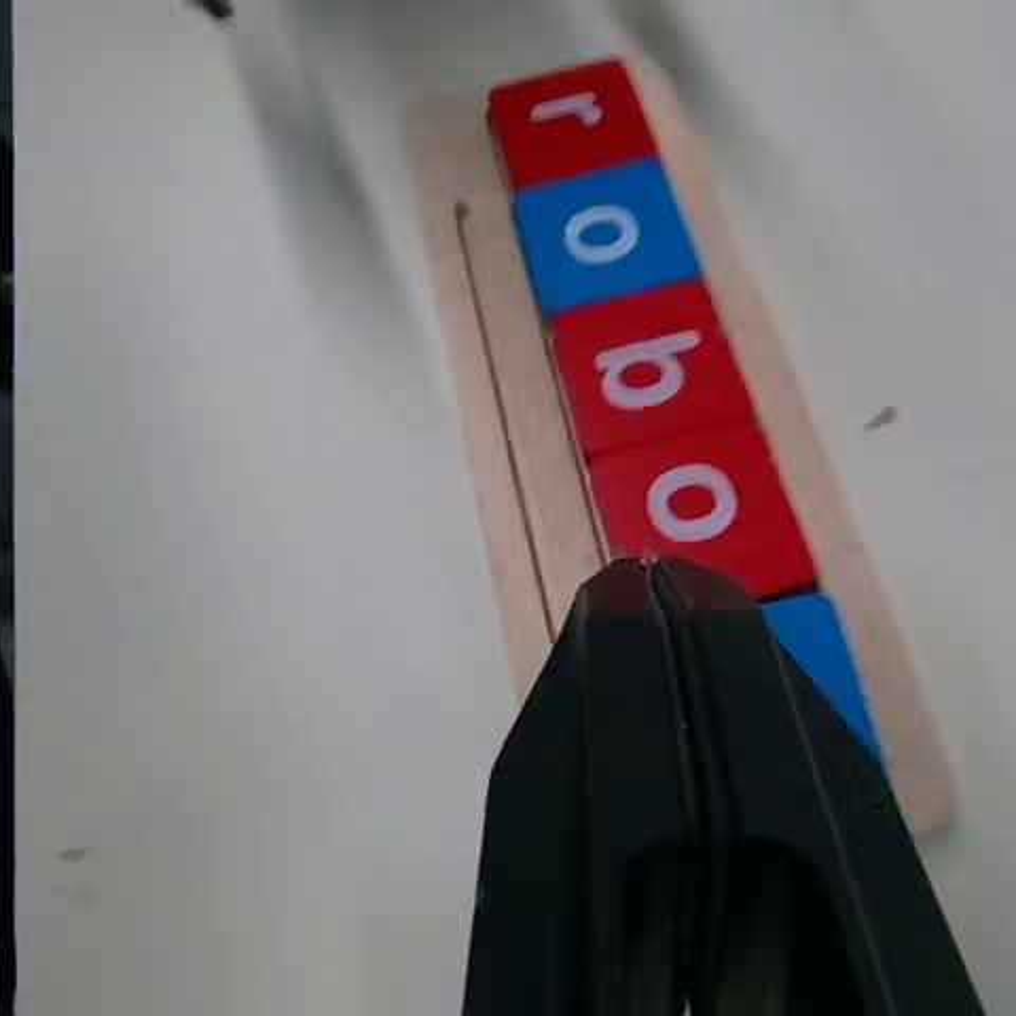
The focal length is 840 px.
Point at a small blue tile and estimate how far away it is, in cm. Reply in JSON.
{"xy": [602, 233], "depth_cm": 16.0}
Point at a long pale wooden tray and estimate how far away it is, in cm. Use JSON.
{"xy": [545, 540], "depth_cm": 14.5}
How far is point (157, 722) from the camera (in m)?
0.16
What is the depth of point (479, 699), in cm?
15.2
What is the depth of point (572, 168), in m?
0.17
